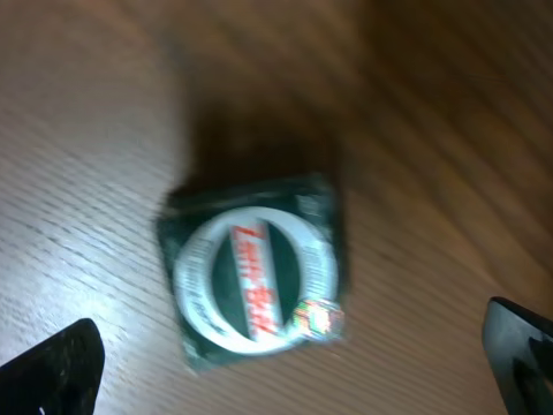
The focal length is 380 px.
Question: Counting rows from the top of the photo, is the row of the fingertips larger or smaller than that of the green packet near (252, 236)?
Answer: The row number is larger for the fingertips.

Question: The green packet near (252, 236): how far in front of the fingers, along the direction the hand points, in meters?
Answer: About 0.039 meters, forward only.

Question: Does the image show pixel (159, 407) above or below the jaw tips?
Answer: Pixel (159, 407) appears below the jaw tips in the image.

